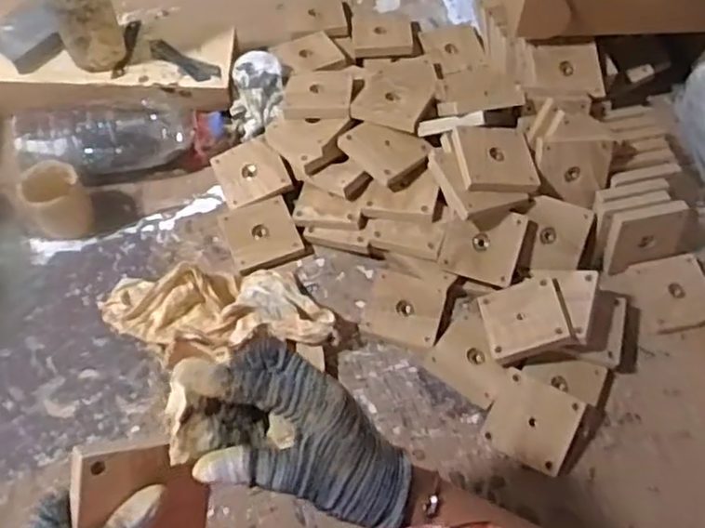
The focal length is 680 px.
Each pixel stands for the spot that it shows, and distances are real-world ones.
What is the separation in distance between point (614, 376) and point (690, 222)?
22.1 cm

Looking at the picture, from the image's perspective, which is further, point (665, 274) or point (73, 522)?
point (665, 274)

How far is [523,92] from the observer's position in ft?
2.635

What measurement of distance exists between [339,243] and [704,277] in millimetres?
428

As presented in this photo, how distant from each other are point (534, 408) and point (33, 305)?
0.555 metres

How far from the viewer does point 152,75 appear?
84.9 centimetres

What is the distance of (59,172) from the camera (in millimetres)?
770

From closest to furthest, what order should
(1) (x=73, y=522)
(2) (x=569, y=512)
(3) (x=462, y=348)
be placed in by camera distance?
1. (1) (x=73, y=522)
2. (2) (x=569, y=512)
3. (3) (x=462, y=348)

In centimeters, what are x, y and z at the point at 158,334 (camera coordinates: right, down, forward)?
(-20.6, 7.5, 72.9)

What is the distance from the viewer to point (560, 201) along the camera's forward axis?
769 mm

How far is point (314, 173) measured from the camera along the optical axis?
2.673 ft

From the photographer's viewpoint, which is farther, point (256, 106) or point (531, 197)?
point (256, 106)

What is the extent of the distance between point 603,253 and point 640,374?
5.69 inches

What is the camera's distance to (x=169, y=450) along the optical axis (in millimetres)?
404

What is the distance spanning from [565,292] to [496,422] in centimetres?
15.9

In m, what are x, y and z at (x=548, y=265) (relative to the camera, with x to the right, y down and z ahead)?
(0.221, 0.002, 0.773)

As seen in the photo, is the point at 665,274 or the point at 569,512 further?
the point at 665,274

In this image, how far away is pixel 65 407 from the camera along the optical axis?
27.74 inches

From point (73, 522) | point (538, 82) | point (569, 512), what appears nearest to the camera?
point (73, 522)

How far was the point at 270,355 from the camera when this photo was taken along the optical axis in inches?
17.00

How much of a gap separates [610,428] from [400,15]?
63.4cm

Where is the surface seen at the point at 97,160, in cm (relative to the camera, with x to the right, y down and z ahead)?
(-30.5, -12.4, 81.6)

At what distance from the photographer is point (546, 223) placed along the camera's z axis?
77.0 cm
